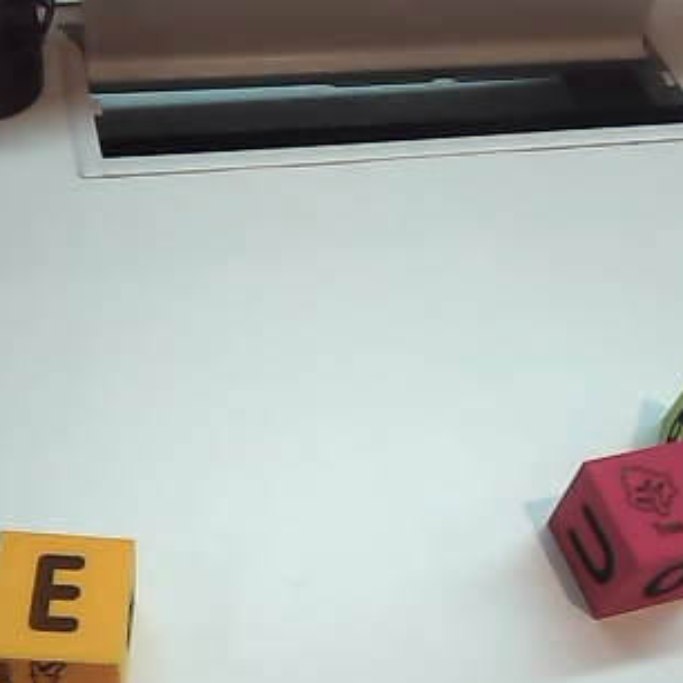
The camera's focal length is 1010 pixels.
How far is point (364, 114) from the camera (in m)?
0.612
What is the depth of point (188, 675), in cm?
40.6
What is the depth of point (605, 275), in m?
0.557
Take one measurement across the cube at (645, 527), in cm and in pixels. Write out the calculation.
True size ~ 7.1 cm
Edge pixels: (609, 456), (680, 597)
Apparent size = sqrt((680 - 609)**2 + (597 - 456)**2) = 158 px
